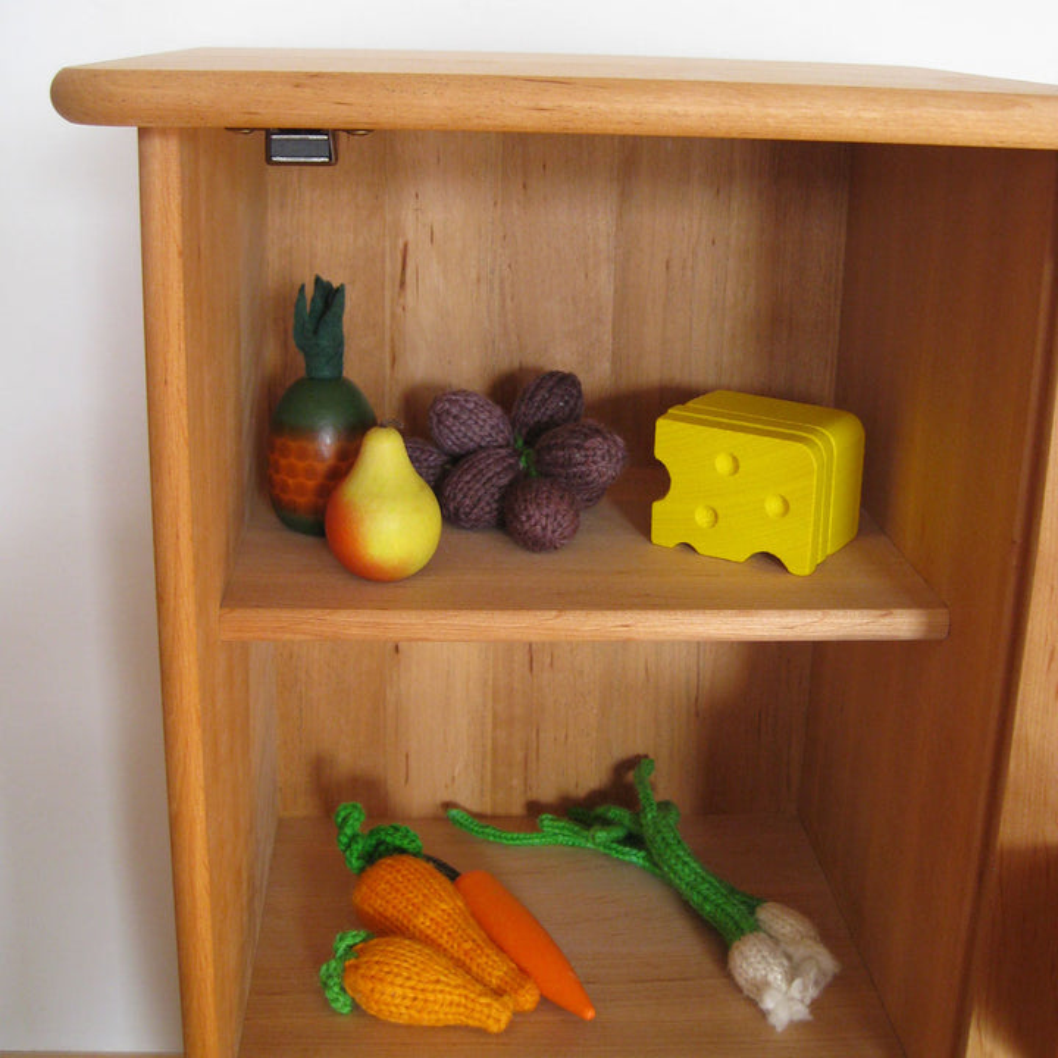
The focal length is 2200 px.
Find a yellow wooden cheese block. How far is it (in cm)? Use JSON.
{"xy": [758, 478], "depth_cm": 88.8}
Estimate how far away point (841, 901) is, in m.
1.027
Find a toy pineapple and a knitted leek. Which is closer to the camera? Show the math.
Toy pineapple: at (315, 415), depth ≈ 90.5 cm
Knitted leek: at (733, 913), depth ≈ 99.8 cm
Compare the depths: 90.5 < 99.8
Closer: toy pineapple
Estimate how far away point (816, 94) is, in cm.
74.9
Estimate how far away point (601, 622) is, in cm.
84.6
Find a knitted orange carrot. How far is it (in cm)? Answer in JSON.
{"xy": [422, 905], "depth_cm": 96.4}
